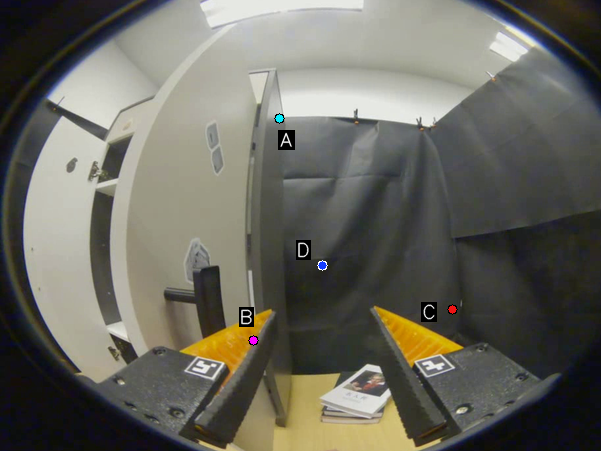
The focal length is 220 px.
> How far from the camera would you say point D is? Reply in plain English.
Its depth is about 80.8cm.
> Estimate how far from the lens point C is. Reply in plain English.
Its depth is about 72.4cm.
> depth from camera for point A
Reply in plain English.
Maybe 51.0cm.
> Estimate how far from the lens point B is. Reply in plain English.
That's 10.1cm.
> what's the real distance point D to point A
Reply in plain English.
Close to 60.6cm.
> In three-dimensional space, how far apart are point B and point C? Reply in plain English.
About 103.1cm apart.
